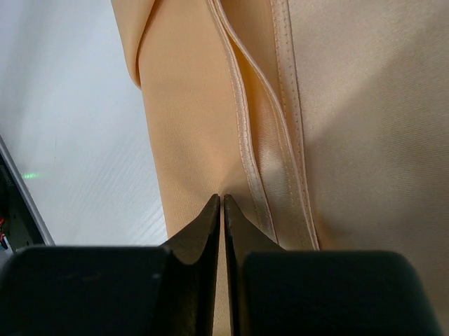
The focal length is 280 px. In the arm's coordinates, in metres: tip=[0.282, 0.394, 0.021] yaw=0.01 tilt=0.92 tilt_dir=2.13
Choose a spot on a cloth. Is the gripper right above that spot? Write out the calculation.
Cloth: pixel (304, 108)
Spot straight below the gripper: (220, 200)
Gap right in the picture ~ 0.044 m
Gap up in the picture ~ 0.048 m
Picture right, in the arm's axes = (cos(yaw), sin(yaw)) = (cos(0.01), sin(0.01)) = (1.000, 0.010)
Picture up, in the arm's axes = (-sin(yaw), cos(yaw)) = (-0.010, 1.000)
Move = gap right * picture right + gap up * picture up = 0.044 * (1.000, 0.010) + 0.048 * (-0.010, 1.000) = (0.044, 0.048) m
Target = tip + move = (0.282, 0.394) + (0.044, 0.048) = (0.326, 0.442) m
Length of the move = sqrt(0.044**2 + 0.048**2) = 0.065 m
Lined up (within 0.02 m)? 0.065 >= 0.02, so no
